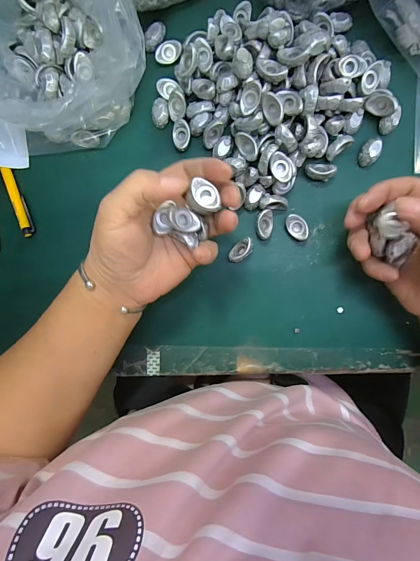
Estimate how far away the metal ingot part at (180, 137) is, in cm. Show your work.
Edges: (181, 119), (181, 152)
True size ≈ 3.1 cm
Apparent size = 152 - 119 = 33 px
Focal length ≈ 310 px
Depth = focal length · true size / apparent size = 310 · 3.1 / 33 = 29.1 cm
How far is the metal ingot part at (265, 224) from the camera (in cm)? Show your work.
Edges: (264, 209), (264, 240)
True size ≈ 2.9 cm
Apparent size = 240 - 209 = 31 px
Depth = focal length · true size / apparent size = 310 · 2.9 / 31 = 29.0 cm
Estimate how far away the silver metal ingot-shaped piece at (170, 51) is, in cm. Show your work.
Edges: (155, 52), (181, 52)
True size ≈ 2.5 cm
Apparent size = 181 - 155 = 26 px
Depth = focal length · true size / apparent size = 310 · 2.5 / 26 = 29.8 cm
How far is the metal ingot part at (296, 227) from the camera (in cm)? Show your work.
Edges: (297, 214), (297, 241)
True size ≈ 2.5 cm
Apparent size = 241 - 214 = 27 px
Depth = focal length · true size / apparent size = 310 · 2.5 / 27 = 28.7 cm
